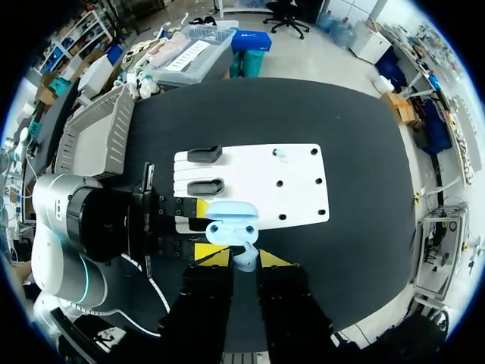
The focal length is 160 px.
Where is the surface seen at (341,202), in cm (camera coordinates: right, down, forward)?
(20.1, 2.5, 29.4)

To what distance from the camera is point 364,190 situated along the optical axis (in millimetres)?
298

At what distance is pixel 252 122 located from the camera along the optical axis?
313 mm

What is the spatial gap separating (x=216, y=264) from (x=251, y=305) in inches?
10.69

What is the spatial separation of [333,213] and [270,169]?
0.161 meters

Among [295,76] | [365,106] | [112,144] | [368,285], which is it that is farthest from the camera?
[295,76]

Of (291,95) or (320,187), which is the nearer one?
(320,187)

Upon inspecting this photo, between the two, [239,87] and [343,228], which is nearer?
[343,228]

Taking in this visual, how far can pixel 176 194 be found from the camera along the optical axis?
0.287m

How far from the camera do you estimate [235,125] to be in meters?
0.312

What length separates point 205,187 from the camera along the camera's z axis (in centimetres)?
25.8

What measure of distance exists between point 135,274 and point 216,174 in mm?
307

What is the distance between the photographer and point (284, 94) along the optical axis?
32.4 cm

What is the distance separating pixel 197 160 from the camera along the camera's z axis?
268 mm

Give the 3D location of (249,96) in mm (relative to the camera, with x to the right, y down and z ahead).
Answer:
(9, -215, 322)

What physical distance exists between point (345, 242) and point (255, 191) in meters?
0.226

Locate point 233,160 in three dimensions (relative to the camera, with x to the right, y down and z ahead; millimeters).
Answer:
(-23, -58, 295)

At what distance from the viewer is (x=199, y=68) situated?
0.404 m

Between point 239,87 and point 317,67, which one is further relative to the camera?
point 317,67

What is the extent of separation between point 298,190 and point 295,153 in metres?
0.074

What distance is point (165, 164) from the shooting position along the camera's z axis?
30.2 cm

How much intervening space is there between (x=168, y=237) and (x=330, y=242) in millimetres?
294

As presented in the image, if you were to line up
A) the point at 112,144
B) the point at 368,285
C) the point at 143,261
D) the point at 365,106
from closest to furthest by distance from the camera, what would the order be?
the point at 143,261, the point at 112,144, the point at 368,285, the point at 365,106
